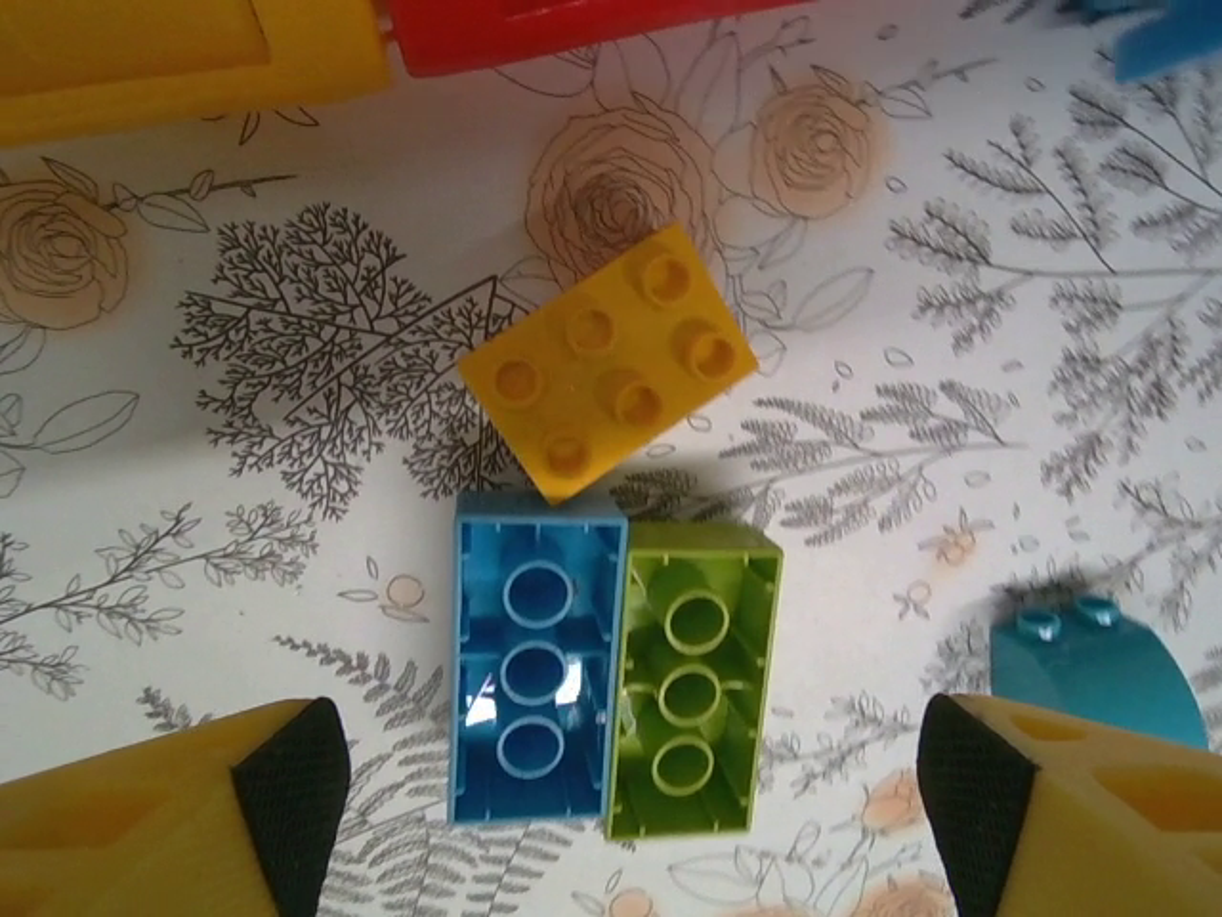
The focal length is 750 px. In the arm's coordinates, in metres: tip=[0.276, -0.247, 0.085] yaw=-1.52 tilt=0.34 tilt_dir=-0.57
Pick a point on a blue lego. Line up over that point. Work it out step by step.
Blue lego: pixel (535, 660)
Spot straight below the gripper: (577, 597)
Gap right in the image ≈ -0.009 m
Gap up in the image ≈ -0.014 m
Image right, in the arm's axes = (cos(yaw), sin(yaw)) = (cos(-1.52), sin(-1.52)) = (0.051, -0.999)
Image up, in the arm's axes = (-sin(yaw), cos(yaw)) = (0.999, 0.051)
Move = gap right × image right + gap up × image up = -0.009 × (0.051, -0.999) + (-0.014) × (0.999, 0.051) = (-0.014, 0.008) m
Target = tip + move = (0.276, -0.247) + (-0.014, 0.008) = (0.262, -0.239) m
Length of the move = √((-0.014)² + 0.008²) = 0.016 m
Lined up before moving (within 0.02 m)? 0.016 < 0.02, so yes
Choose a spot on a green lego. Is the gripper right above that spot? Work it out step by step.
Green lego: pixel (692, 679)
Spot straight below the gripper: (577, 597)
Gap right in the image ≈ 0.024 m
Gap up in the image ≈ -0.022 m
Image right, in the arm's axes = (cos(yaw), sin(yaw)) = (cos(-1.52), sin(-1.52)) = (0.051, -0.999)
Image up, in the arm's axes = (-sin(yaw), cos(yaw)) = (0.999, 0.051)
Move = gap right × image right + gap up × image up = 0.024 × (0.051, -0.999) + (-0.022) × (0.999, 0.051) = (-0.021, -0.025) m
Target = tip + move = (0.276, -0.247) + (-0.021, -0.025) = (0.255, -0.272) m
Length of the move = √((-0.021)² + (-0.025)²) = 0.033 m
Lined up (within 0.02 m)? 0.033 ≥ 0.02, so no
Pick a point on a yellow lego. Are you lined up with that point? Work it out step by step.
Yellow lego: pixel (611, 363)
Spot straight below the gripper: (577, 597)
Gap right in the image ≈ 0.007 m
Gap up in the image ≈ 0.044 m
Image right, in the arm's axes = (cos(yaw), sin(yaw)) = (cos(-1.52), sin(-1.52)) = (0.051, -0.999)
Image up, in the arm's axes = (-sin(yaw), cos(yaw)) = (0.999, 0.051)
Move = gap right × image right + gap up × image up = 0.007 × (0.051, -0.999) + 0.044 × (0.999, 0.051) = (0.044, -0.005) m
Target = tip + move = (0.276, -0.247) + (0.044, -0.005) = (0.320, -0.252) m
Length of the move = √(0.044² + (-0.005)²) = 0.044 m
Lined up (within 0.02 m)? 0.044 ≥ 0.02, so no
